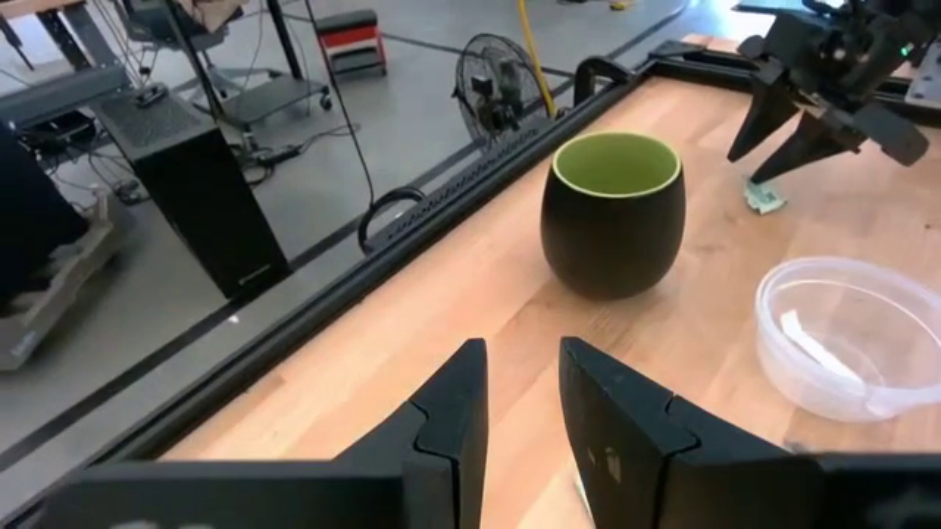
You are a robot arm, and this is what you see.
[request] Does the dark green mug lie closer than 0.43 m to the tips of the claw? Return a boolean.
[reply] true
